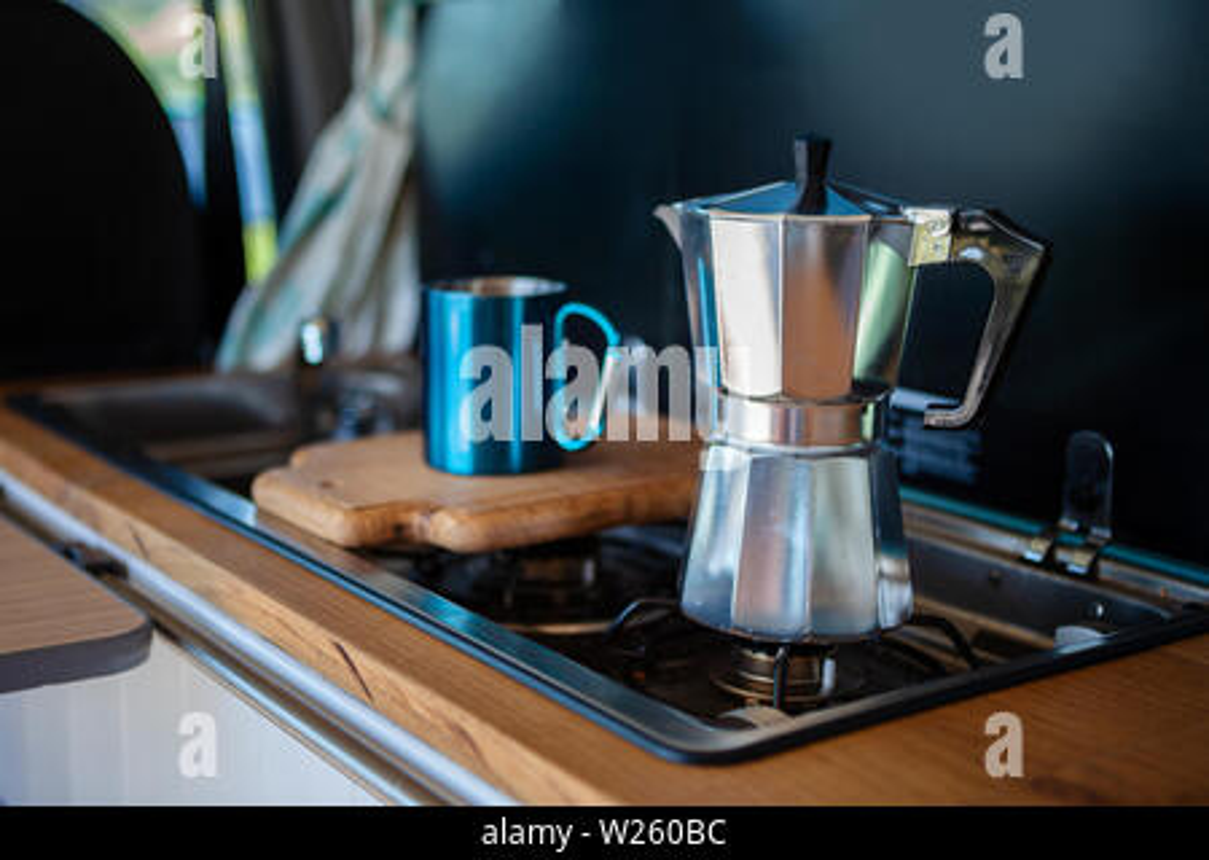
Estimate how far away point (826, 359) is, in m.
0.751
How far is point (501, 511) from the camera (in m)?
0.979
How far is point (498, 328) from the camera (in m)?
0.992
